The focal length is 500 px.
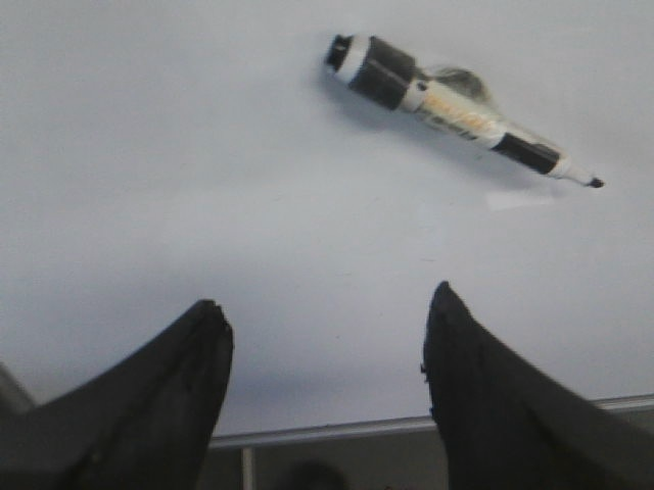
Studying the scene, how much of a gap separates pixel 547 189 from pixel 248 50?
169 millimetres

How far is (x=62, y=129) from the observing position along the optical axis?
0.241m

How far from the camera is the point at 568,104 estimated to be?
240mm

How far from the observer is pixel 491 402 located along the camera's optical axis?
0.085 metres

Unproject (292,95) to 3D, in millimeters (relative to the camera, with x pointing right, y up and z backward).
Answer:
(-16, 59, -234)

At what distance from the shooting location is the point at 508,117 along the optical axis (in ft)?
0.796

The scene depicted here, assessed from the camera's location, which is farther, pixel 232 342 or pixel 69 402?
pixel 232 342

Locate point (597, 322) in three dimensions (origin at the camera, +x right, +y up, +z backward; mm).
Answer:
(175, -65, -329)

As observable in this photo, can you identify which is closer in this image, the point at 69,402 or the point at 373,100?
the point at 69,402

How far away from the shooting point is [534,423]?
0.233 ft

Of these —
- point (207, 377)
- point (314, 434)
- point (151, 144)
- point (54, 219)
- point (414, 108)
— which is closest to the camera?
point (207, 377)

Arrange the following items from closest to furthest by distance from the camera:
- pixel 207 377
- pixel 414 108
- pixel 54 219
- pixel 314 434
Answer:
pixel 207 377 → pixel 414 108 → pixel 54 219 → pixel 314 434

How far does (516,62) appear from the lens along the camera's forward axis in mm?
227

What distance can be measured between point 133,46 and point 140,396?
0.605ft

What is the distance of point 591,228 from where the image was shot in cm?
28.4

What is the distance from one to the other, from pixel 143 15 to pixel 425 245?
0.184 m

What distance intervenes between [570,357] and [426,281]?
13.1 centimetres

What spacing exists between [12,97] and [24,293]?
0.427 ft

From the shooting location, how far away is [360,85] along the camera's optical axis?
20.9cm

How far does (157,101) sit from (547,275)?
0.785 ft

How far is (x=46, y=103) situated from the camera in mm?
233

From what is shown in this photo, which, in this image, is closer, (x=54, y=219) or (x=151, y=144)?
(x=151, y=144)

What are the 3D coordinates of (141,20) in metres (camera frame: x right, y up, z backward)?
(-0.078, 0.085, -0.212)
